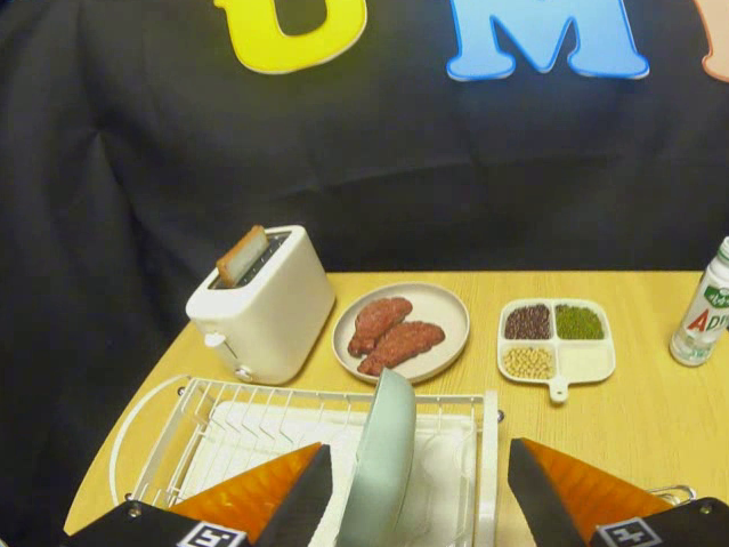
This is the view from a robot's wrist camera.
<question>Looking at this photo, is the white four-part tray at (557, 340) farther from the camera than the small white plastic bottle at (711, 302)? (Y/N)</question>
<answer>Y.</answer>
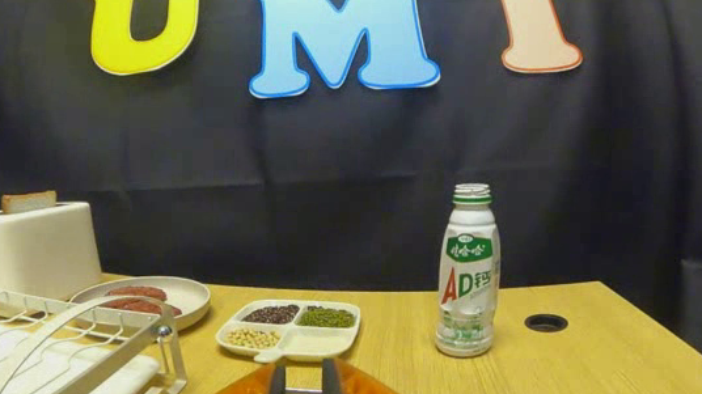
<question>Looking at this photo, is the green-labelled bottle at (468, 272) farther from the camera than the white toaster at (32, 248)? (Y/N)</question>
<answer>N.</answer>
